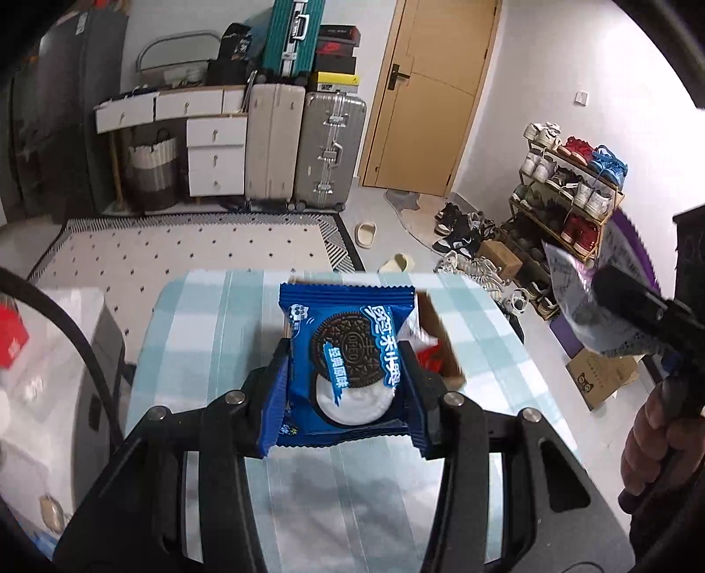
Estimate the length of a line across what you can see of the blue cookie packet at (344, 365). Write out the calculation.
Physical size ≈ 4.1 cm
Endpoints: (289, 364), (401, 367)
Size in pixels = sqrt((401 - 289)^2 + (367 - 364)^2) = 112 px
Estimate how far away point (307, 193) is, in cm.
159.8
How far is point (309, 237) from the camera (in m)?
1.454
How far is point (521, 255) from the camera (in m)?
1.439
